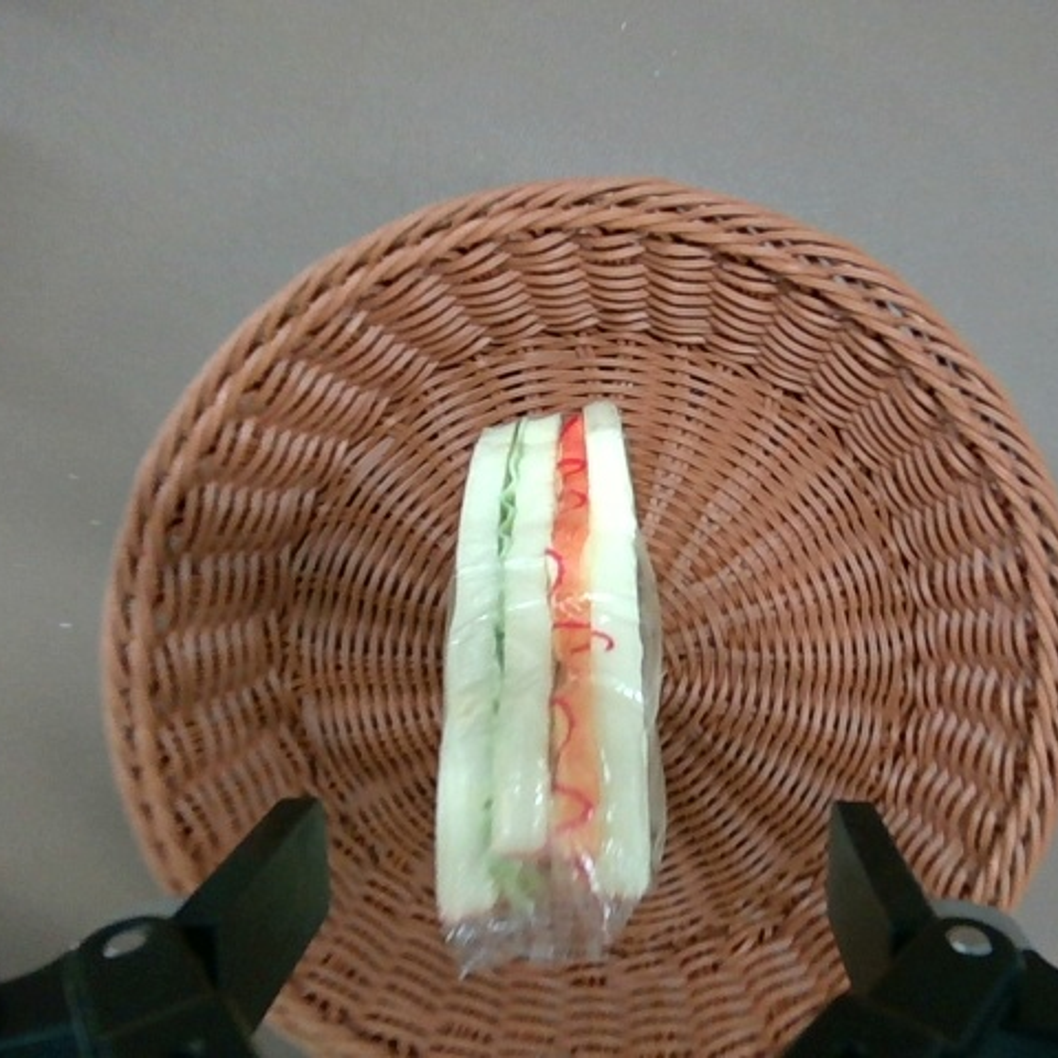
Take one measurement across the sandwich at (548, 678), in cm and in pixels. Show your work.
True span ≈ 14.4 cm
Edge pixels: (548, 415), (548, 957)
Apparent span = 957 - 415 = 542 px
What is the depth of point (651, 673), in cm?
22.1
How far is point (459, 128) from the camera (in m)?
0.292
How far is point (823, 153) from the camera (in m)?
0.297
